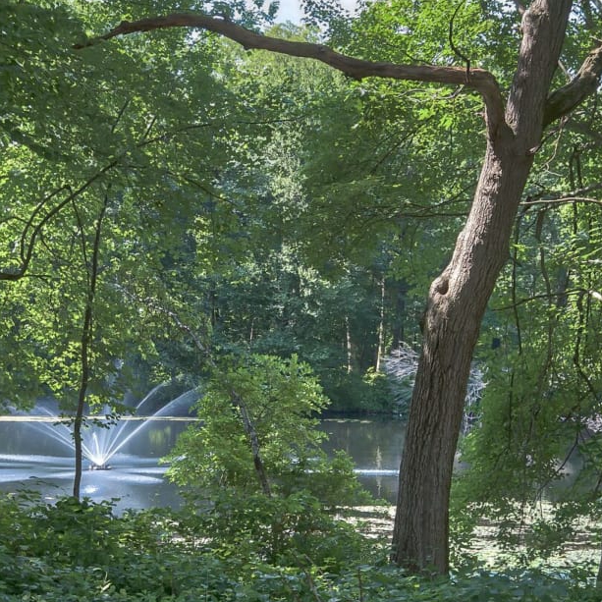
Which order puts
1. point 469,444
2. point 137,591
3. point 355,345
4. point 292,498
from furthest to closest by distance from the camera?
point 355,345 → point 469,444 → point 292,498 → point 137,591

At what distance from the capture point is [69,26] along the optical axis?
6980mm

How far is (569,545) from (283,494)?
21.0 feet

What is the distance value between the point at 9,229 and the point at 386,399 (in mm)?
29688

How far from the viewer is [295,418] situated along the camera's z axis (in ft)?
45.1

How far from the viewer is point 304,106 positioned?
1203 cm

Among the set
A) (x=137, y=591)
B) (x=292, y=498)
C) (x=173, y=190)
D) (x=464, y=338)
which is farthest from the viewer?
(x=173, y=190)

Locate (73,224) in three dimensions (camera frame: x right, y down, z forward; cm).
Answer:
(-305, -102, 1219)

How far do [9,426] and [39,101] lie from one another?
93.9 feet

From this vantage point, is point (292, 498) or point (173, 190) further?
point (173, 190)

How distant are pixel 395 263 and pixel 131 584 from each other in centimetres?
791

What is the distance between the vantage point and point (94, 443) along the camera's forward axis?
85.5ft

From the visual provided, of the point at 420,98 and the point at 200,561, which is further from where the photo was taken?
the point at 420,98

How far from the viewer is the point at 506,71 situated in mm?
10023

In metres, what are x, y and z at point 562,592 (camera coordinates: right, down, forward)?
(1.53, 1.71, 5.21)

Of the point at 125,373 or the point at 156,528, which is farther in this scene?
the point at 125,373

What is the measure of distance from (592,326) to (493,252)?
572 centimetres

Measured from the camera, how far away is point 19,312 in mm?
12558

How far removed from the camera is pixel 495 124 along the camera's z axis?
6853 millimetres

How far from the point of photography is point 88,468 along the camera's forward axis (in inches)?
906

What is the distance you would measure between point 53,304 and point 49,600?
8.14 meters

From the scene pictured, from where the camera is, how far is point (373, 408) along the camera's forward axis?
4003 cm

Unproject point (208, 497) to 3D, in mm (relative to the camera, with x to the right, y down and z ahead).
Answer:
(-1023, 2180, 9966)
